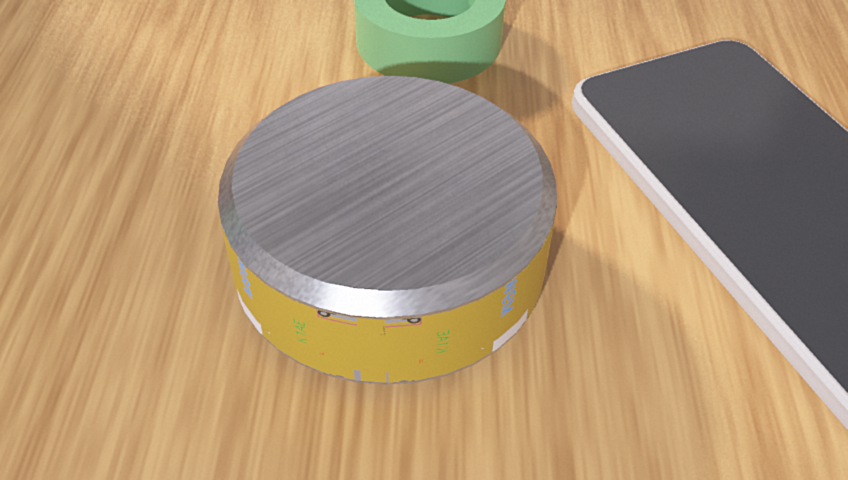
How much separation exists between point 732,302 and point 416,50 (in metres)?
0.127

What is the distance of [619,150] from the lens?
270 mm

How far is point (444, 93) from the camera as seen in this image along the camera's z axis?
24.2cm

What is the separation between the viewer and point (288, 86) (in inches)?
11.76

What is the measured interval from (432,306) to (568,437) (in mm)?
48

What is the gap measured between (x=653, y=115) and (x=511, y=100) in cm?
4.7

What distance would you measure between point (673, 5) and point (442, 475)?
0.214 m

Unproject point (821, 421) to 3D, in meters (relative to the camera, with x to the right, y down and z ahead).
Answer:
(0.096, 0.044, 0.215)

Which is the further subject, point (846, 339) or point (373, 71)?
point (373, 71)

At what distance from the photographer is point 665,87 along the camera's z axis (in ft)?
0.945

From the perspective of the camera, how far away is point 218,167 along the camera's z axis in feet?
0.891

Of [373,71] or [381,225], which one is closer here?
[381,225]

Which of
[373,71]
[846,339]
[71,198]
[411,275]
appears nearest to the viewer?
[411,275]

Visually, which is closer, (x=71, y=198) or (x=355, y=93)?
(x=355, y=93)

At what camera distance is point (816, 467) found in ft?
0.677

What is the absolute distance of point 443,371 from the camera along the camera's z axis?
21.5cm

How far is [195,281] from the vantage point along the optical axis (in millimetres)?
241

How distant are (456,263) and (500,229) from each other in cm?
1.5

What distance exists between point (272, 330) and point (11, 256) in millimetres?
85

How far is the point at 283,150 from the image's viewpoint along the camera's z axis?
22.5cm

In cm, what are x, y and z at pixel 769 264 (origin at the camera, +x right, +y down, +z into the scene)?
(9.3, 0.7, 23.7)

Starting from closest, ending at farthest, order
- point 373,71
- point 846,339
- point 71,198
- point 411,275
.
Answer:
point 411,275 → point 846,339 → point 71,198 → point 373,71

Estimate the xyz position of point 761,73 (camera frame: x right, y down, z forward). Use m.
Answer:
(0.112, -0.055, 0.294)
